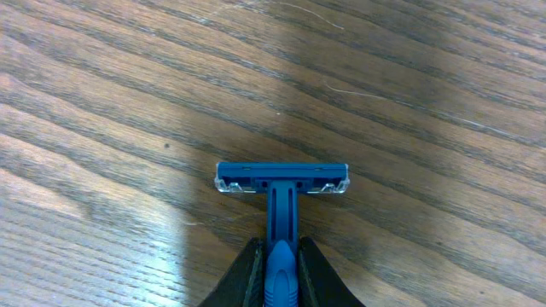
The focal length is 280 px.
the surface at <531, 279> observed depth: 10 centimetres
camera-to-surface at <465, 71> distance: 10 centimetres
the surface at <513, 172> depth from viewpoint: 10 centimetres
the surface at <467, 195> depth value: 10 centimetres
the surface at <198, 244> camera depth: 10 centimetres
estimated depth of the surface at <292, 62>: 10 centimetres
straight-line distance the surface at <198, 244> to the surface at <467, 195>: 10 centimetres
